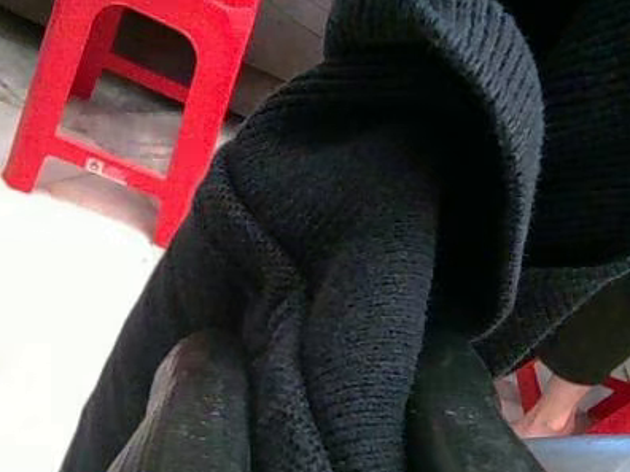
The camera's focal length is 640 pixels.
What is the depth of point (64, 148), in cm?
108.0
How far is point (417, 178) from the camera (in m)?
0.08
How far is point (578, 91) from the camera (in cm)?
7.9
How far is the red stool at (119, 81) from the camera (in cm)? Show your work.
Actual size ~ 29.5 cm
Endpoints: (40, 57), (224, 115)
Size in pixels = sqrt((224 - 40)**2 + (115 - 57)**2) = 193 px
Depth = focal length * actual size / size in pixels = 640 * 29.5 / 193 = 97.8 cm
